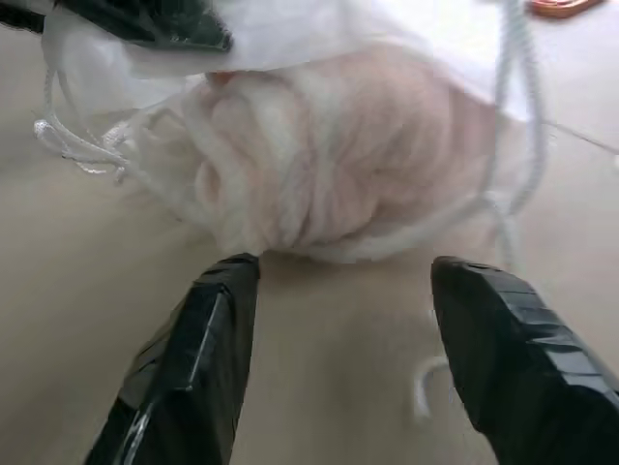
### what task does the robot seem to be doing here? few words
Apparently bagging or unbagging a soft item

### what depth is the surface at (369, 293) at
~13.9 cm

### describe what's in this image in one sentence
Two black gripper fingers point at a bundle of soft pale pink and white material partly covered by a white drawstring bag on a light surface, with another dark tip at the upper left.

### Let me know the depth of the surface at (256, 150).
~11.7 cm

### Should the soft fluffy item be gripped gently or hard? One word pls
Gently

